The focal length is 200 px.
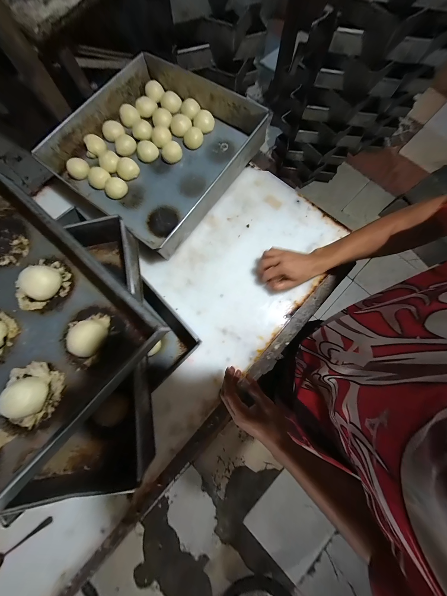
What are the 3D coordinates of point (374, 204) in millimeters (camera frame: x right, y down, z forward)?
(1115, -686, 1453)

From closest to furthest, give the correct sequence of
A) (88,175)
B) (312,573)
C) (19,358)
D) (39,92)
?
(19,358)
(88,175)
(39,92)
(312,573)

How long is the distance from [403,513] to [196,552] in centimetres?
151.8

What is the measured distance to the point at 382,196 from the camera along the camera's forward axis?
1.449 metres

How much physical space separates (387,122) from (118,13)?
1.688 meters

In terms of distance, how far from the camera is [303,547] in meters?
1.095

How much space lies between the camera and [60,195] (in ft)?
1.723

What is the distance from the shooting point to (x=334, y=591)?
102.2cm

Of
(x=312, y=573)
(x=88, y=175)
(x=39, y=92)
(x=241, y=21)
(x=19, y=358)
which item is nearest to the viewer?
(x=19, y=358)

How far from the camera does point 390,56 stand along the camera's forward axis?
839 millimetres

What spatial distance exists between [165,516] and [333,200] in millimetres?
2311

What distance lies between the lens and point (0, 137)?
1745mm

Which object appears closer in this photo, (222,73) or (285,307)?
(285,307)

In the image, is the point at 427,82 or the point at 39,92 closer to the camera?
the point at 39,92

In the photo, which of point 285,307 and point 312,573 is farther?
point 312,573

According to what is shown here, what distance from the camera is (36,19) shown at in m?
0.736

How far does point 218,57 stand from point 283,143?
2.405ft

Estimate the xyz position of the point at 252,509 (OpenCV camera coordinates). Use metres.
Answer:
(0.165, 1.202, 1.124)

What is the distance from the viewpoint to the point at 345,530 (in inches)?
10.98

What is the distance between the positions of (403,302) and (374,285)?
140.8 cm

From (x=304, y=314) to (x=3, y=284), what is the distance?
565 mm

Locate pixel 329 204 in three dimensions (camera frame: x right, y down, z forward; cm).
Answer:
(83.3, -73.3, 154.4)

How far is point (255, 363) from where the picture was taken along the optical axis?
1.415ft
